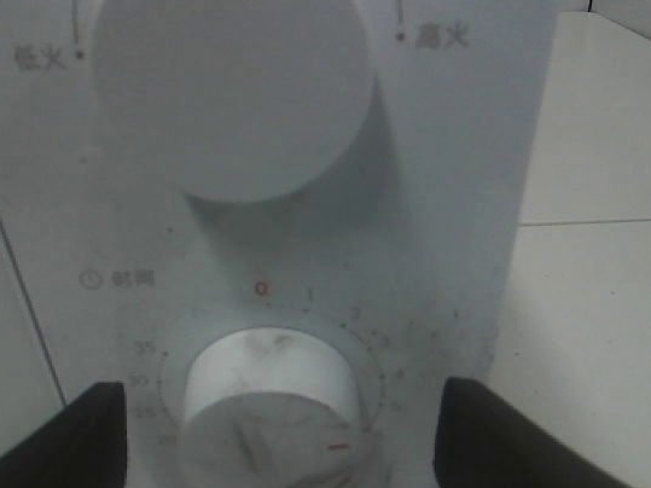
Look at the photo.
- gripper-frame in-plane end effector move to the round button seen at x=239, y=97: 0.2 in left, 2.5 in up.
